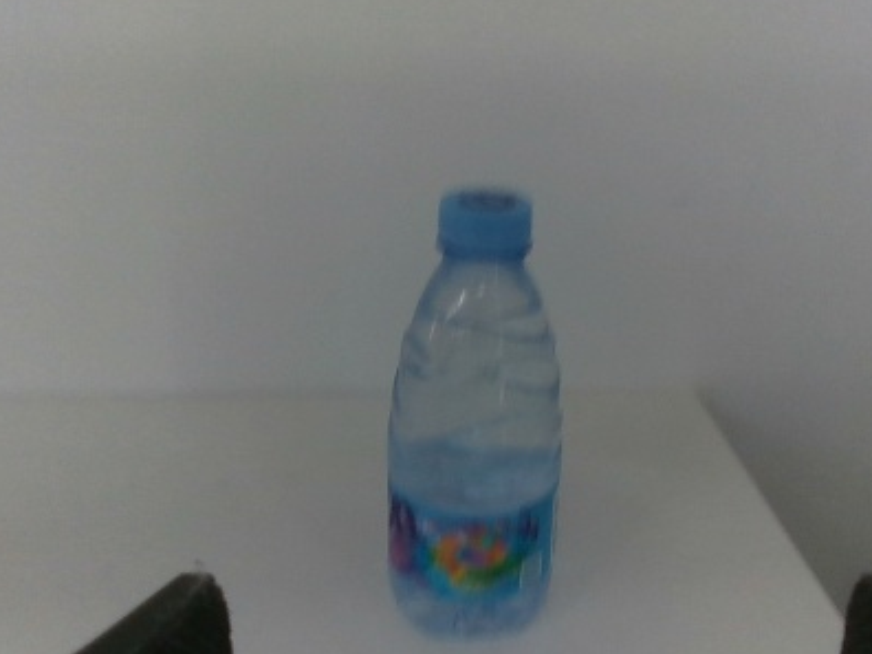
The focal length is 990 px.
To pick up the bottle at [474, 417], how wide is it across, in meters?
Something like 0.061 meters.
